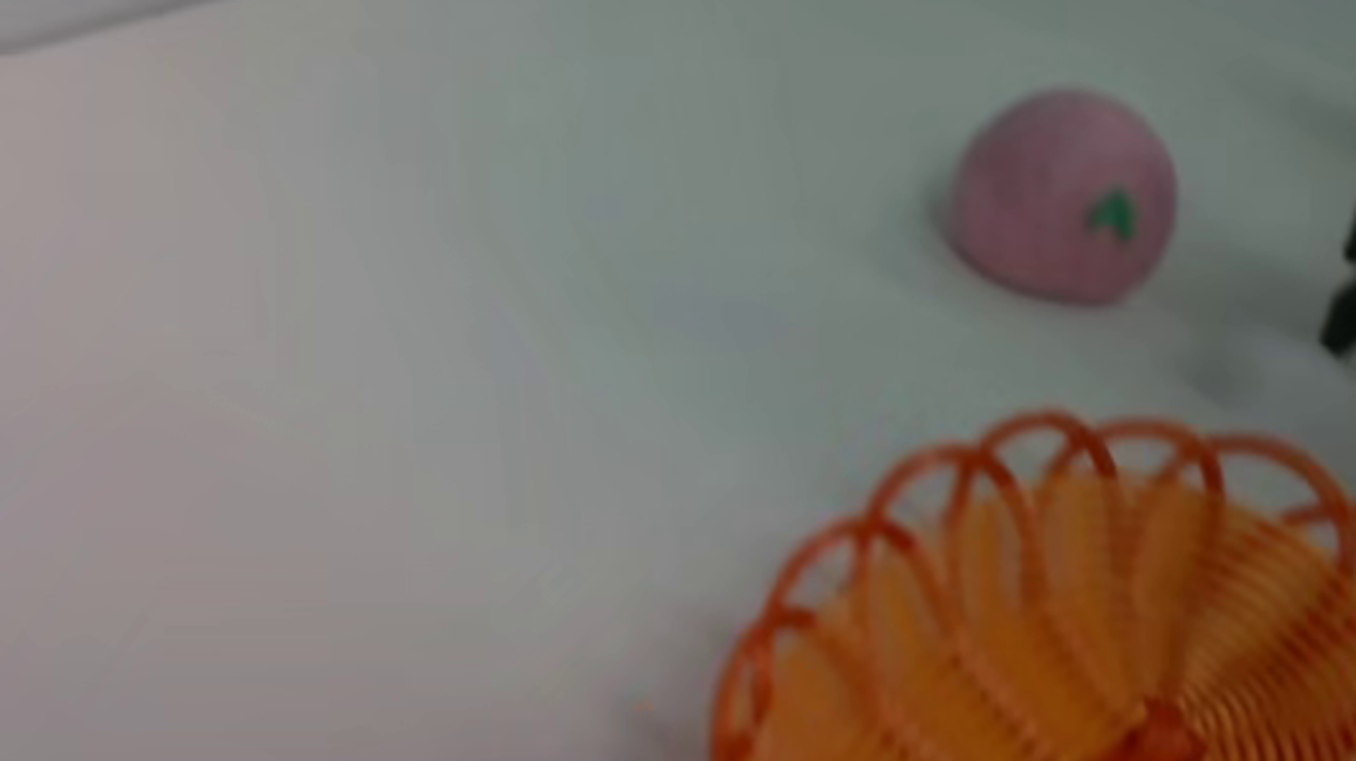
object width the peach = 0.062 metres
